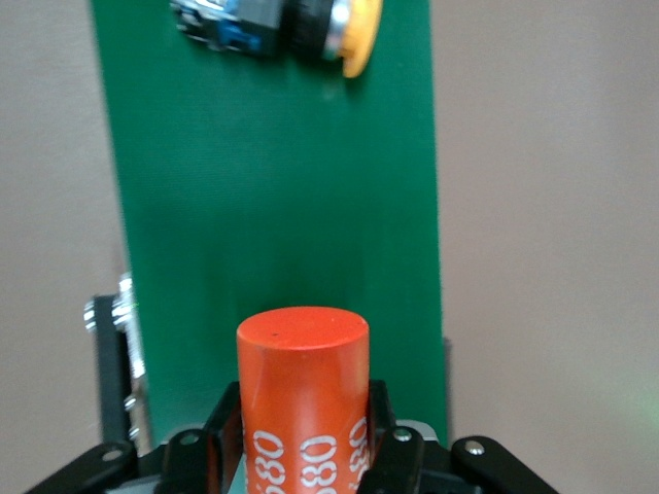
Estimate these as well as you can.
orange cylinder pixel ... 303,382
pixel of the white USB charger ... No white USB charger in view.
